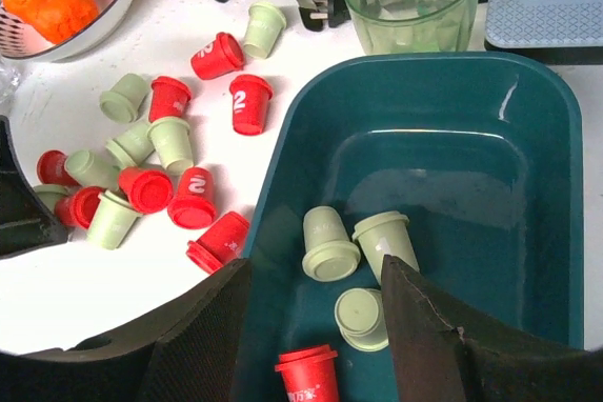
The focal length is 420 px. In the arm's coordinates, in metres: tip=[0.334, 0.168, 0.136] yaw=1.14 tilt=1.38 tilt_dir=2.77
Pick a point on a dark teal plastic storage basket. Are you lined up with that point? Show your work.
Dark teal plastic storage basket: pixel (463, 142)
Going straight down, the gripper lands at: (352, 324)
Offset right in the picture ≈ 0.076 m
Offset up in the picture ≈ 0.127 m
Picture right, in the arm's axes = (cos(yaw), sin(yaw)) = (cos(1.14), sin(1.14)) = (0.418, 0.909)
Picture up, in the arm's axes = (-sin(yaw), cos(yaw)) = (-0.909, 0.418)
Move = offset right · picture right + offset up · picture up = 0.076 · (0.418, 0.909) + 0.127 · (-0.909, 0.418) = (-0.084, 0.122) m
Target = tip + move = (0.334, 0.168) + (-0.084, 0.122) = (0.250, 0.290) m
Distance to move = √((-0.084)² + 0.122²) = 0.148 m
Lined up (within 0.02 m)? 0.148 ≥ 0.02, so no
